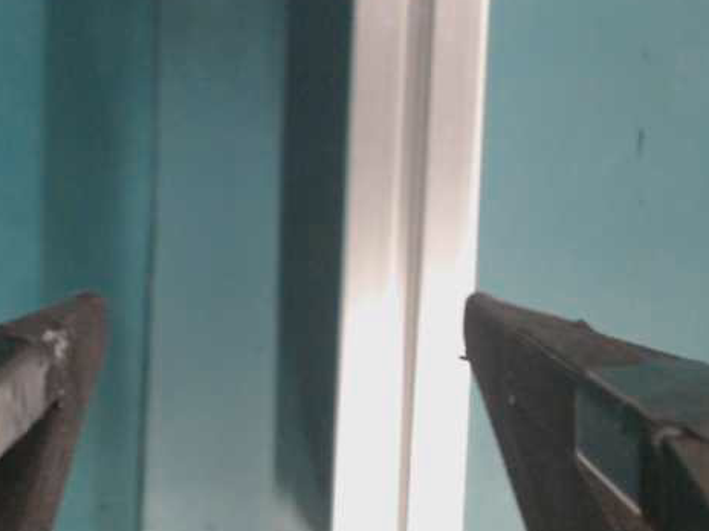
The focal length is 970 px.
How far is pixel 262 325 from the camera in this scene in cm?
26.9

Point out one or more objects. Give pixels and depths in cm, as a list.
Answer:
- metal rail (410,289): 22.8 cm

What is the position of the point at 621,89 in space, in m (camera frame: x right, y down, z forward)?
(0.069, -0.046, 0.258)

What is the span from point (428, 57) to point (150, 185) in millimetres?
89

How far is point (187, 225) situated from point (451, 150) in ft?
0.271

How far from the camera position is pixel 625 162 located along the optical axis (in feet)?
0.853

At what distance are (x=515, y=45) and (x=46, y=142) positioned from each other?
131mm

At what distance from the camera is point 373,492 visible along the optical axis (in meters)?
0.232

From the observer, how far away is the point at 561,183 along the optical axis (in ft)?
0.858

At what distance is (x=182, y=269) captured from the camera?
0.268 meters

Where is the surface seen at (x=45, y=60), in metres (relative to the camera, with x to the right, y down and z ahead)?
(-0.086, -0.057, 0.266)

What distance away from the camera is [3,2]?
0.265 meters

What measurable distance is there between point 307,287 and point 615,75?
0.098 meters

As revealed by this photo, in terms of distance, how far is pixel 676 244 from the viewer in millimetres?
261

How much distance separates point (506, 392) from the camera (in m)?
0.139
